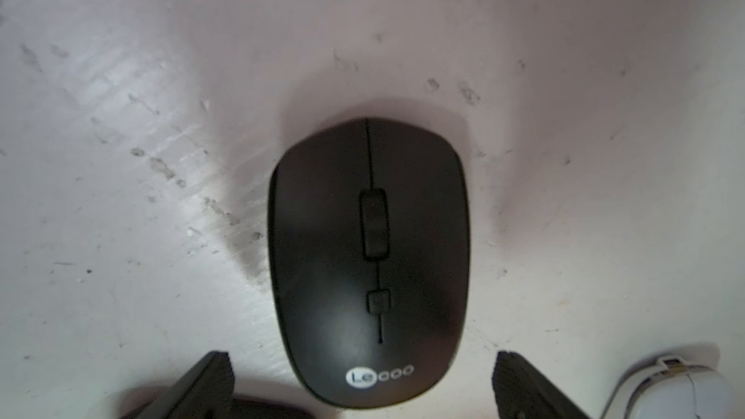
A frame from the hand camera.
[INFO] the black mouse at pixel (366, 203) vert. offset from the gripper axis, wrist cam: Up by 50 millimetres.
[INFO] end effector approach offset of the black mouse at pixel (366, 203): 8 millimetres.
